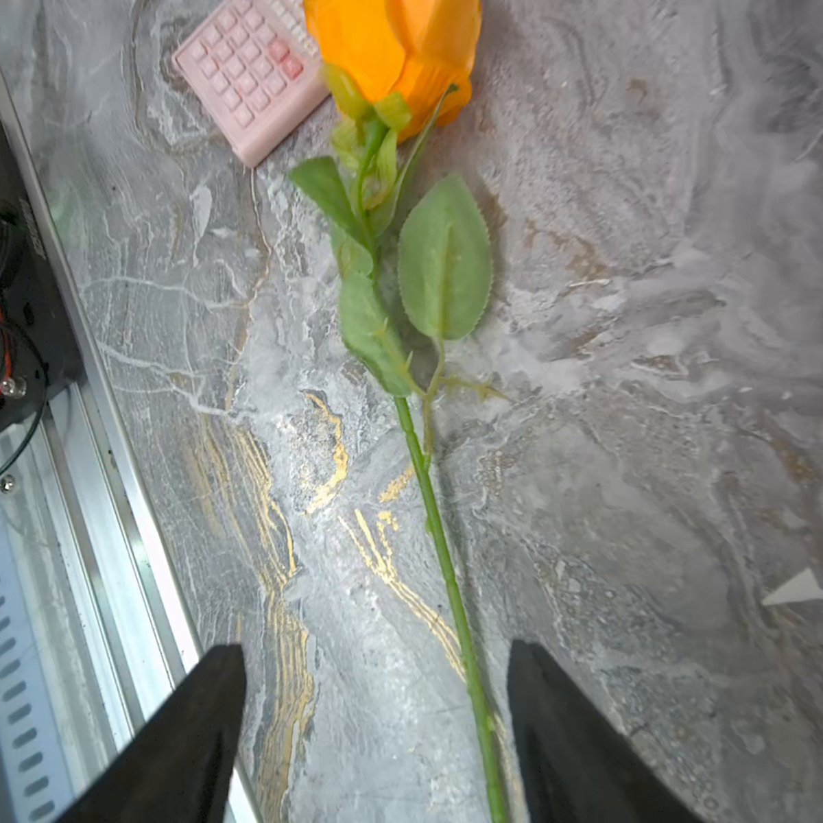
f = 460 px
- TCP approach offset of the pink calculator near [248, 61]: 22 cm
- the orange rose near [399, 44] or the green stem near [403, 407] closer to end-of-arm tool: the green stem
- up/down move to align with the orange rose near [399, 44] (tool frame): up: 12 cm
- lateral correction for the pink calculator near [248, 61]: left: 7 cm
